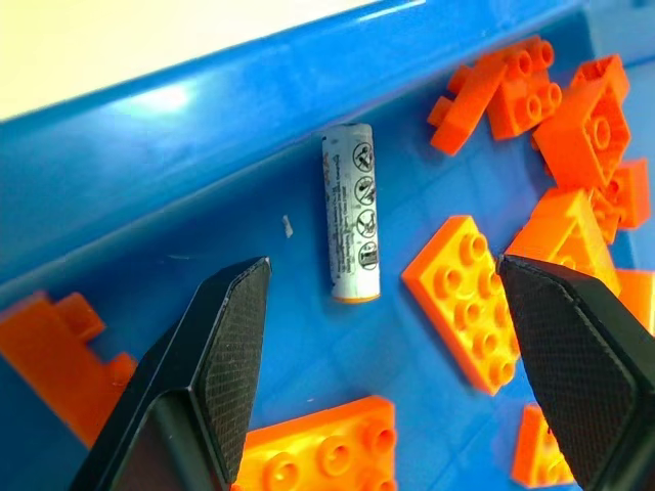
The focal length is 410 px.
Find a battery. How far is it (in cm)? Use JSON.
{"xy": [348, 214], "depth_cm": 11.0}
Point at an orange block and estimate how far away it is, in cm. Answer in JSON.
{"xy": [463, 299], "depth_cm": 13.3}
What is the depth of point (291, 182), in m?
0.11
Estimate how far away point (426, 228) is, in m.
0.14
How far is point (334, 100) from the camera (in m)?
0.07
